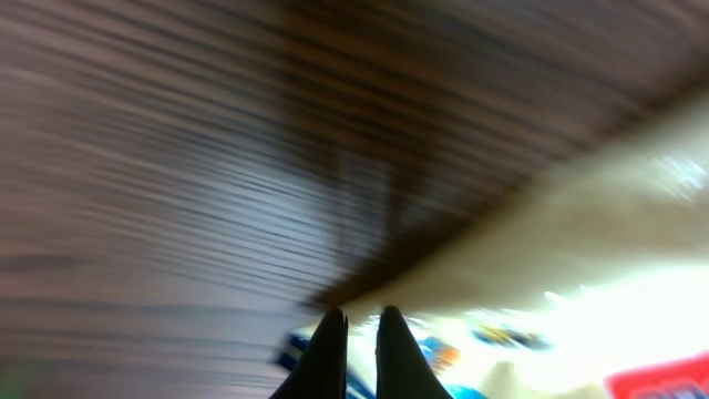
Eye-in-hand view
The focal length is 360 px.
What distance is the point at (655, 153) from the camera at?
roughly 9.0 centimeters
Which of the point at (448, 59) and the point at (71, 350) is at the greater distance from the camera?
the point at (71, 350)
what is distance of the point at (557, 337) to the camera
roughly 13.0 centimeters
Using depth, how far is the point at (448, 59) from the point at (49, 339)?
roughly 15.6 centimeters
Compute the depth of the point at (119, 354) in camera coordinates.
roughly 12.9 centimeters
